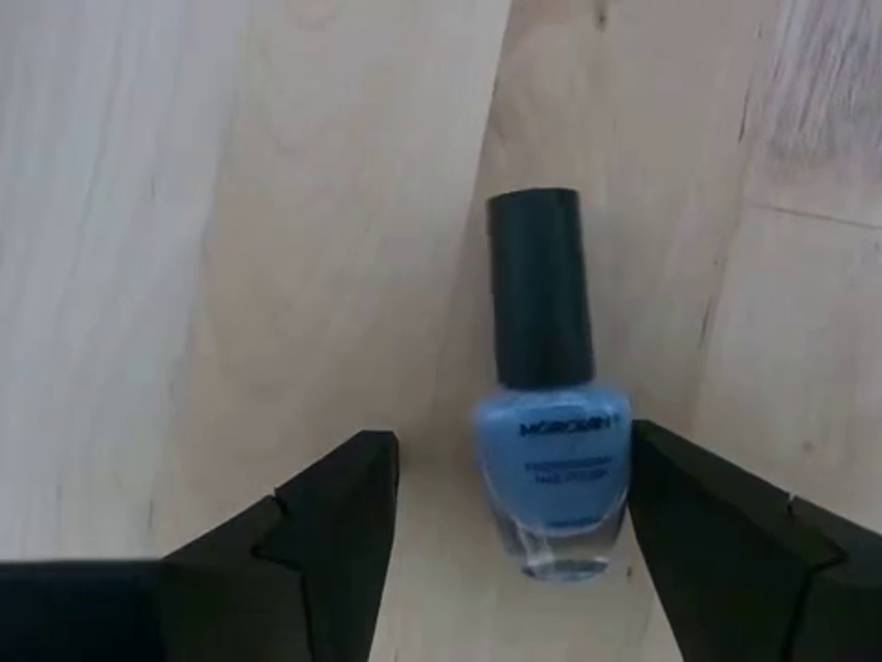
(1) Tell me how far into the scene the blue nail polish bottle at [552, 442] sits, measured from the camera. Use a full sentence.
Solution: The camera sees the blue nail polish bottle at [552, 442] at a depth of 8.8 cm.
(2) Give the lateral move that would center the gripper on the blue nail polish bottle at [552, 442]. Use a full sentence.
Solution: The off-center distance of the blue nail polish bottle at [552, 442] from the gripper centerline is 0.4 cm right.
